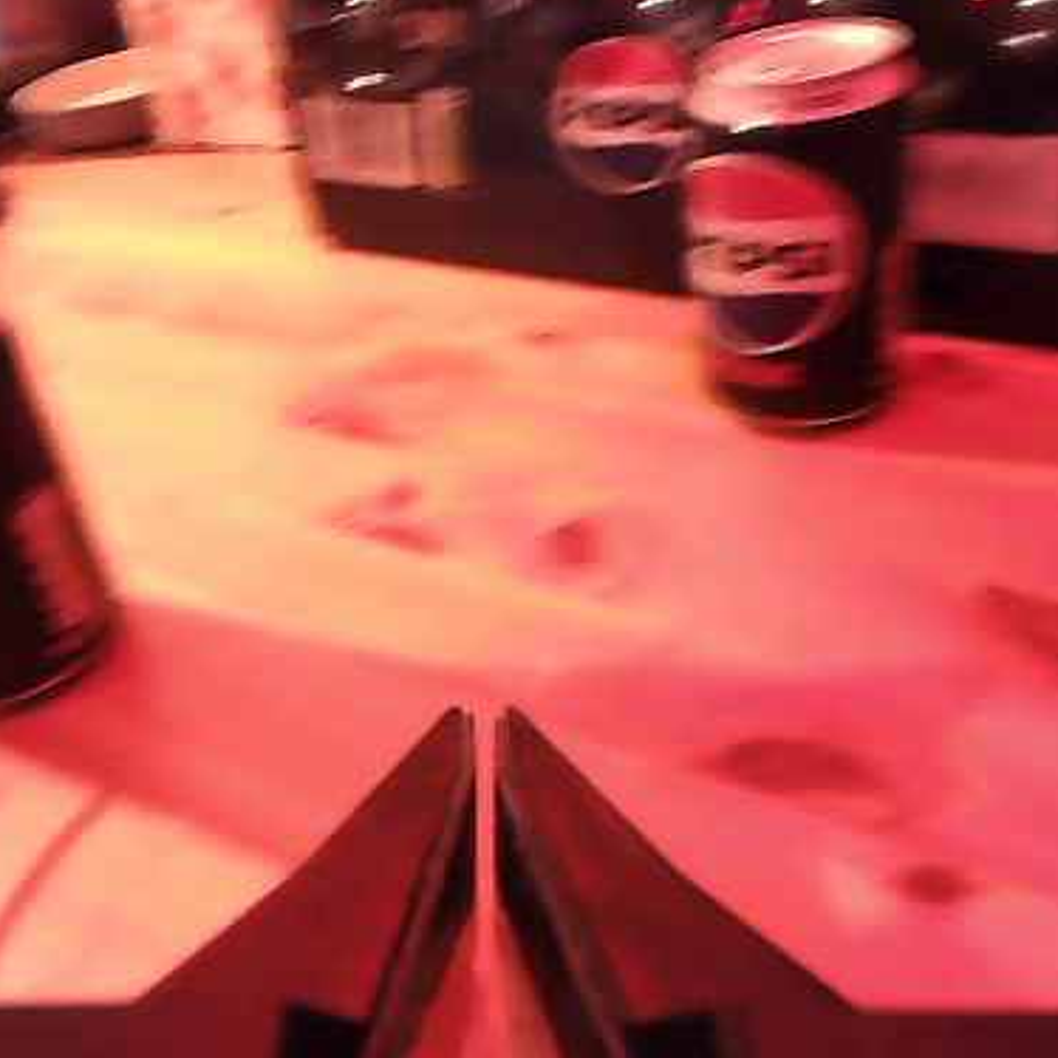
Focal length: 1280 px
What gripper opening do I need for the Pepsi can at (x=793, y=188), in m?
0.062

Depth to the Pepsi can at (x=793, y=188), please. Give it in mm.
367

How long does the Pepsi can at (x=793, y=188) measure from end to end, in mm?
124

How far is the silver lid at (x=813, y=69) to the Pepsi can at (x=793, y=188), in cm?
3.3

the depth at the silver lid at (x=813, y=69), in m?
0.363

